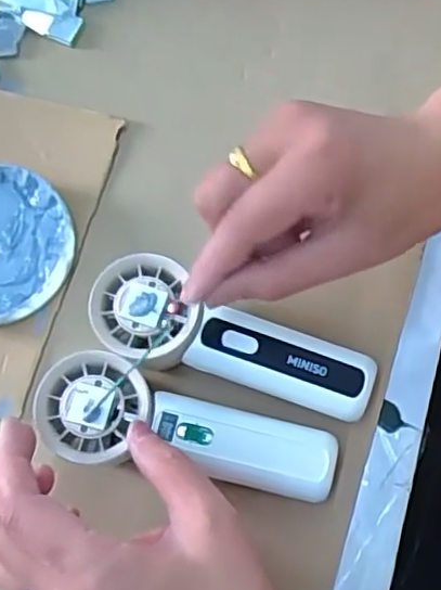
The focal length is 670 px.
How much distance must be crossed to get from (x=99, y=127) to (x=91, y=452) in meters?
0.220

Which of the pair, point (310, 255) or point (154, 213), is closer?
point (310, 255)

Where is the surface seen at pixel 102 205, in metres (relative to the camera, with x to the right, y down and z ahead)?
(-0.075, -0.057, 0.435)

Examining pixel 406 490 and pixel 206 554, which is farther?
pixel 406 490

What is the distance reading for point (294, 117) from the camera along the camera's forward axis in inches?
10.90

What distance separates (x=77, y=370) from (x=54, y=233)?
0.359 feet

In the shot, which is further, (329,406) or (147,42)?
(147,42)

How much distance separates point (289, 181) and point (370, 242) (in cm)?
4.9

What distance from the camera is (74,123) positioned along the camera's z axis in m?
0.457

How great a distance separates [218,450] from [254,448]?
1.9 centimetres

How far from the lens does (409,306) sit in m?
0.392

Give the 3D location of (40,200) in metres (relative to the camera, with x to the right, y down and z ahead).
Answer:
(-0.112, -0.059, 0.430)

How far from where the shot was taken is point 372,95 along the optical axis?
0.449 meters

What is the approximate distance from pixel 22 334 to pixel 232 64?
228 mm

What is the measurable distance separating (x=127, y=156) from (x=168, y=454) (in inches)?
8.42

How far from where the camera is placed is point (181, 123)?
451 millimetres

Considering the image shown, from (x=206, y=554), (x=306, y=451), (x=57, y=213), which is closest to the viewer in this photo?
(x=206, y=554)

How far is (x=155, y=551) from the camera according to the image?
0.905 ft

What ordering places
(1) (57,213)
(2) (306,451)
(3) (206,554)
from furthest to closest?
(1) (57,213)
(2) (306,451)
(3) (206,554)

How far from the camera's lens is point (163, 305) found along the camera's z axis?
357 millimetres

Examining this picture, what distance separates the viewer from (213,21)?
47.2cm

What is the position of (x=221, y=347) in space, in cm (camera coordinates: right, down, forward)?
(0.1, 2.8, 36.1)

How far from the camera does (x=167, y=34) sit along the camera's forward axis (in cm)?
47.2
